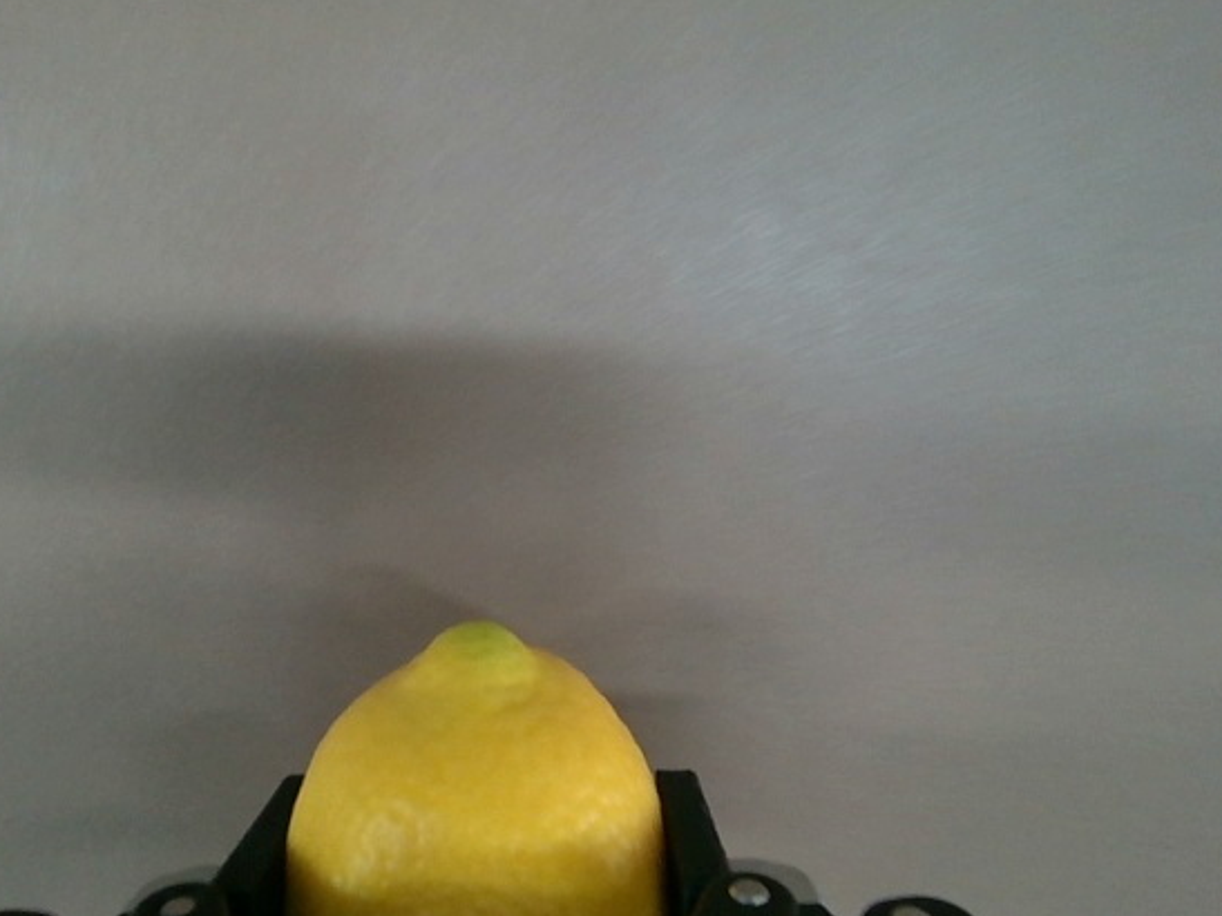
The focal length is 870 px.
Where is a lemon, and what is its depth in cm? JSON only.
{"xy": [479, 854], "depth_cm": 11.4}
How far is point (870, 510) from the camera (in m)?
0.179
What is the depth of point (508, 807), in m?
0.117
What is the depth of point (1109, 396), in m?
0.173
